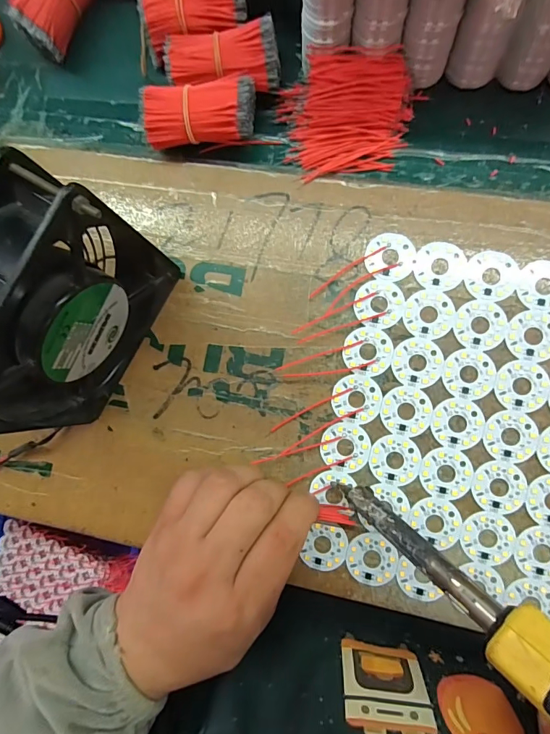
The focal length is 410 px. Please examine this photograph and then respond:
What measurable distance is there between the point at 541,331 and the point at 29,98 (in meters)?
0.39

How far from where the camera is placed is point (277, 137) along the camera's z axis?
11.03 inches

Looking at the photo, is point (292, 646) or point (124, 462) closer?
point (292, 646)

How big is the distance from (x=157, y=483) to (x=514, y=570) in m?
0.22

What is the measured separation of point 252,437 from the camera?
26.7 centimetres

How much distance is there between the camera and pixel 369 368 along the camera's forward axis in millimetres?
259

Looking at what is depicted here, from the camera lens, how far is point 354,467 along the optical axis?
0.841 feet

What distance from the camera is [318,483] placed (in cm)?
25.8

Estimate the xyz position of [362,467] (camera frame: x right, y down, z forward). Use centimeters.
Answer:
(5.4, 6.2, 25.6)

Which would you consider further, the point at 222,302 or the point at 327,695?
the point at 222,302

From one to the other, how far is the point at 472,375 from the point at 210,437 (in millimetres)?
168

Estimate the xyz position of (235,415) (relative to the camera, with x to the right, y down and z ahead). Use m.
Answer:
(-0.026, 0.031, 0.269)

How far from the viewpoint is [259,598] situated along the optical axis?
0.20 meters

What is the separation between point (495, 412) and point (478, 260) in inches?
3.65

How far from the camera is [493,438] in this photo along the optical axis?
0.25 meters

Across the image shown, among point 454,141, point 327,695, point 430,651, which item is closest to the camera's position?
point 327,695

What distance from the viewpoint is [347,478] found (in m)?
0.26

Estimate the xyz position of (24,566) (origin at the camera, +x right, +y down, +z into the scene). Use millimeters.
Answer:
(-438, 349, 724)

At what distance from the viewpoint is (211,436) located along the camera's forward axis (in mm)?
270

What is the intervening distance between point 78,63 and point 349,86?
8.11 inches

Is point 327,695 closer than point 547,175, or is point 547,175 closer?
point 327,695

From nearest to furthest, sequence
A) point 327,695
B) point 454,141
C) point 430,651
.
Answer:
point 327,695 → point 430,651 → point 454,141

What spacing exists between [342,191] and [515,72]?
0.12 m
